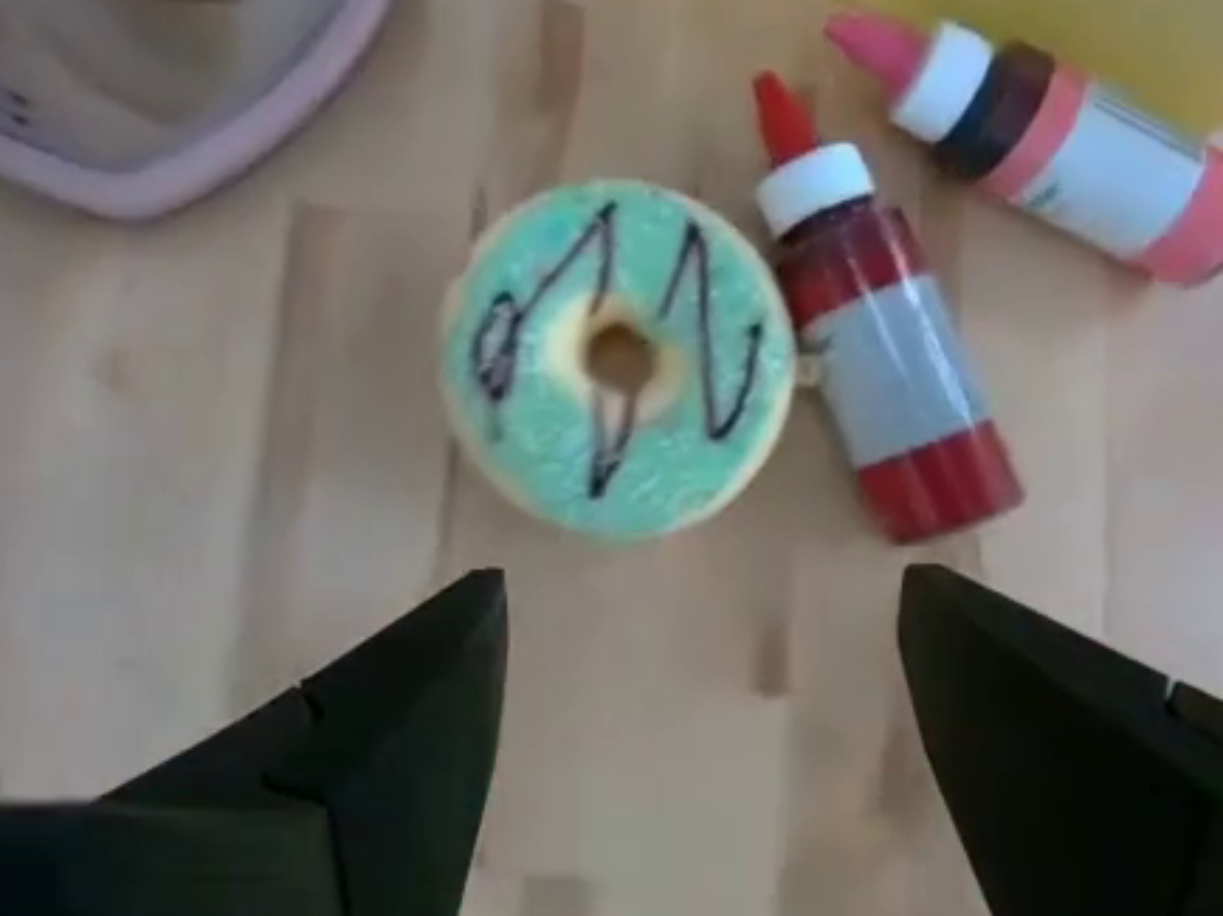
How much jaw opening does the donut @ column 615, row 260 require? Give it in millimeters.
79 millimeters, roughly.
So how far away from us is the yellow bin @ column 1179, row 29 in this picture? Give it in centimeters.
I'd estimate 22.1 centimeters.
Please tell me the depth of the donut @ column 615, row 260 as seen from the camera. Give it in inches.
8.1 inches or so.
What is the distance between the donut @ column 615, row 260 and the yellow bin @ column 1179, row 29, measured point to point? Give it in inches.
5.9 inches
